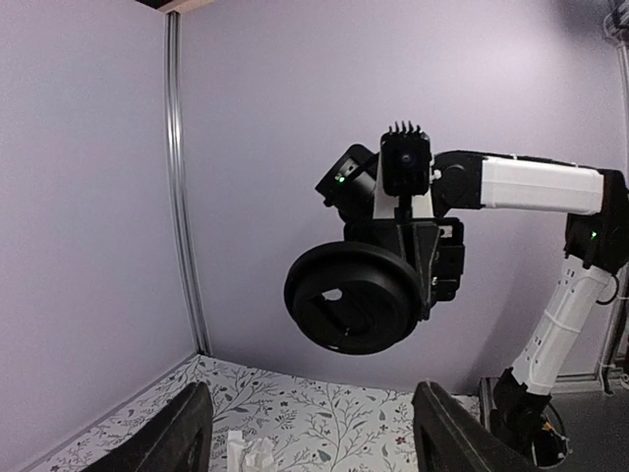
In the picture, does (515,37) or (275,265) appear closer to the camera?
(515,37)

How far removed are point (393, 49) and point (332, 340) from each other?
1.948 feet

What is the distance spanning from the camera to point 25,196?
1.461ft

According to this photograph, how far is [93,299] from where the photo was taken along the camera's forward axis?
1.923ft

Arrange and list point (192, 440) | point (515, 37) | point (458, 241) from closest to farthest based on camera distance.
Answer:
1. point (192, 440)
2. point (458, 241)
3. point (515, 37)

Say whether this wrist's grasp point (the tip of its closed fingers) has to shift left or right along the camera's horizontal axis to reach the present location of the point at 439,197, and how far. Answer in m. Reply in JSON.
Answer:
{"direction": "right", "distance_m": 0.125}

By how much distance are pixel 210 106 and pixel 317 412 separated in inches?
28.58

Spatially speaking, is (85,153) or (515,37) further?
(85,153)

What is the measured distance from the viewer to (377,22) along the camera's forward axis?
0.585 m

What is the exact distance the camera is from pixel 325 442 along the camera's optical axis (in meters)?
0.506

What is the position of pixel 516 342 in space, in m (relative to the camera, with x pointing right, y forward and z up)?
(0.432, 0.591, -0.235)

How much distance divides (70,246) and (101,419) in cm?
37.0

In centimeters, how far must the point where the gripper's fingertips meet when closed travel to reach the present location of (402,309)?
10.3

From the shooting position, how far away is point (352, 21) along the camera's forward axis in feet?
1.975

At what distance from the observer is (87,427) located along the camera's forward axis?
504 mm

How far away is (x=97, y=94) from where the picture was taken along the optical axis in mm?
578

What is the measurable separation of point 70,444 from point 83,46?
80.7cm

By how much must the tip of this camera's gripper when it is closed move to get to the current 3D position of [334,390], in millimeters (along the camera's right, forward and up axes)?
(49, 565, -288)

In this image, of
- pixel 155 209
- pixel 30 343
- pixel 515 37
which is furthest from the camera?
pixel 155 209

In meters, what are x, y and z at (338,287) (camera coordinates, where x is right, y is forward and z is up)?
(0.015, 0.185, -0.031)

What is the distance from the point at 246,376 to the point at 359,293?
65.3 centimetres

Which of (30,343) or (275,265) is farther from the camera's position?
(275,265)

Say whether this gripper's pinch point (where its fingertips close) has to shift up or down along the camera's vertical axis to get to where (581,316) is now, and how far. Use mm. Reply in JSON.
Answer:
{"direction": "down", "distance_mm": 58}

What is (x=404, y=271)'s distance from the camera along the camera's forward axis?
0.182m

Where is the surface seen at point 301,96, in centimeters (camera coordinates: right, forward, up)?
(-2.2, 67.2, 28.4)

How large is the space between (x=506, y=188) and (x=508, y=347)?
1.505 ft

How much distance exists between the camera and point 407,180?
238 mm
